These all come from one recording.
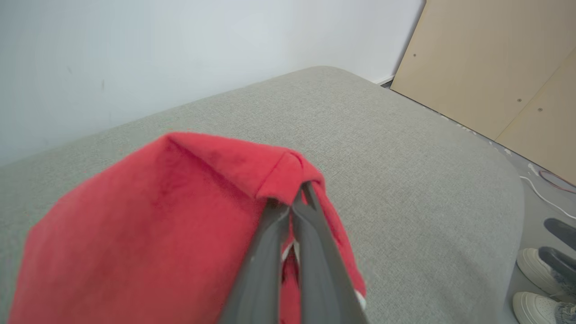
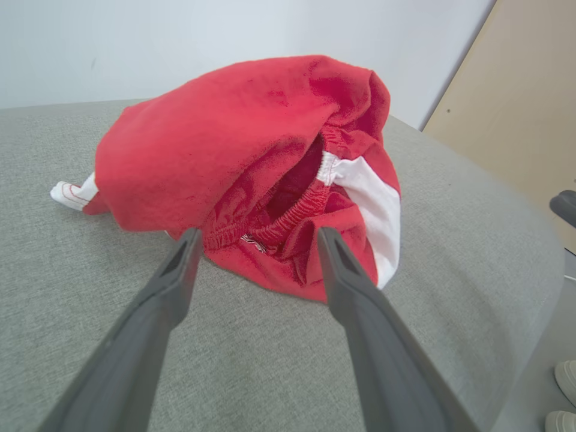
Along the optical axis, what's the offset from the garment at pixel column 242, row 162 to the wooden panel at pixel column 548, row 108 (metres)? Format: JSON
{"result_m": 0.873}

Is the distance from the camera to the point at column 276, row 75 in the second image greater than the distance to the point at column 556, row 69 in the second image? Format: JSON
{"result": false}

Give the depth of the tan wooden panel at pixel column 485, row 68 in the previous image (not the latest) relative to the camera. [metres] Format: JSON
{"result_m": 0.893}

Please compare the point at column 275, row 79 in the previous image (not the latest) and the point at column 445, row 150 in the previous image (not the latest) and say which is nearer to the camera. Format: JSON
{"result": "point at column 445, row 150 in the previous image (not the latest)"}

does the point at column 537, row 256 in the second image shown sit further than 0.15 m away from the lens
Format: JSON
{"result": true}

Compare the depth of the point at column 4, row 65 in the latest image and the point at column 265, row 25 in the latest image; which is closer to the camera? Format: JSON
{"result": "point at column 4, row 65 in the latest image"}

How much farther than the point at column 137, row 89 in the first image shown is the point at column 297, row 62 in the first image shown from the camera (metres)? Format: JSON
{"result_m": 0.243}

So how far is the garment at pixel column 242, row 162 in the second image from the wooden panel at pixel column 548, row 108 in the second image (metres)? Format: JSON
{"result_m": 1.278}

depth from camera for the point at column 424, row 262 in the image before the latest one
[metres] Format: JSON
{"result_m": 0.219}

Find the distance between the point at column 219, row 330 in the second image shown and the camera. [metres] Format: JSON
{"result_m": 0.167}

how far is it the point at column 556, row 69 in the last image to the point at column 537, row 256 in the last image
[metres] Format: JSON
{"result_m": 0.965}

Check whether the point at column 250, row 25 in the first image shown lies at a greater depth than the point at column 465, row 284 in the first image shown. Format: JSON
{"result": true}

